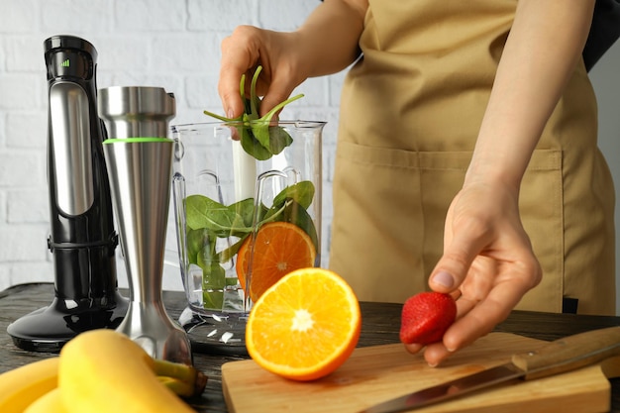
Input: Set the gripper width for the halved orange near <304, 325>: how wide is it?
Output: ~0.074 metres.
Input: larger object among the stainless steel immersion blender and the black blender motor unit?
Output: The black blender motor unit.
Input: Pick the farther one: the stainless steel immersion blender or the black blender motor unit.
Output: The black blender motor unit.
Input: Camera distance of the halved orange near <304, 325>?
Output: ~0.712 metres.
